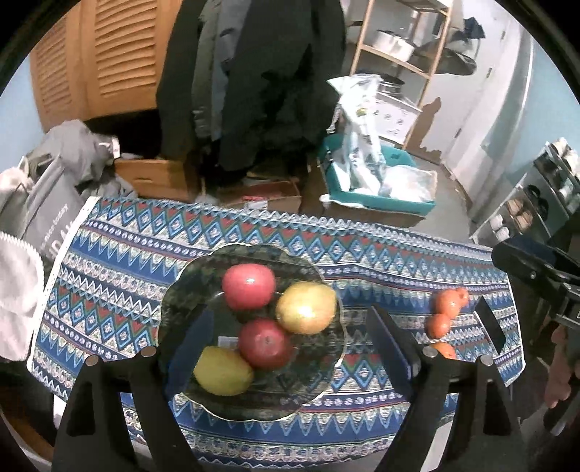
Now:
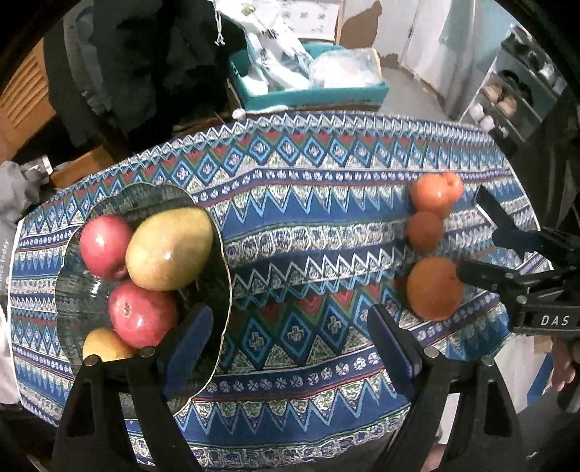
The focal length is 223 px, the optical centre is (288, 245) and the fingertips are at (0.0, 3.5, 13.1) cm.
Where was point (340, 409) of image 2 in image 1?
[377, 422]
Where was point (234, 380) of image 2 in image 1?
[315, 398]
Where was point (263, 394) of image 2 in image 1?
[334, 408]
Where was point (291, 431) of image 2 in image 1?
[347, 434]
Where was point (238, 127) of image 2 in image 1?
[341, 224]
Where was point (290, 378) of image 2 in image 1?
[355, 398]
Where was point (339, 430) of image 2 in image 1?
[374, 435]
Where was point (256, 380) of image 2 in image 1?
[331, 399]
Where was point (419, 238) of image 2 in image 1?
[433, 329]
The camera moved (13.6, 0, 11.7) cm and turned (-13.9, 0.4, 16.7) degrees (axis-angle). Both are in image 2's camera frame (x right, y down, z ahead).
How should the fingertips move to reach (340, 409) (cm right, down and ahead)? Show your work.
In image 1: (377, 422)
Lens distortion: too large to triangulate
Depth by eye ≈ 15.2 cm
Right of the camera ≈ 4.5 cm
Down from the camera ≈ 14.3 cm
From the fingertips = (right, down, depth) − fingertips = (4.5, 14.3, 15.2) − (0.0, 3.5, 13.1) = (4.5, 10.8, 2.1) cm
Would the fingertips close on that exact spot? no
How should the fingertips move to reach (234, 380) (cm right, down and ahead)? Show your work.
In image 1: (315, 398)
Lens distortion: too large to triangulate
Depth by eye ≈ 17.5 cm
Right of the camera ≈ -5.1 cm
Down from the camera ≈ 12.6 cm
From the fingertips = (right, down, depth) − fingertips = (-5.1, 12.6, 17.5) − (0.0, 3.5, 13.1) = (-5.1, 9.1, 4.4) cm
Would the fingertips close on that exact spot? no
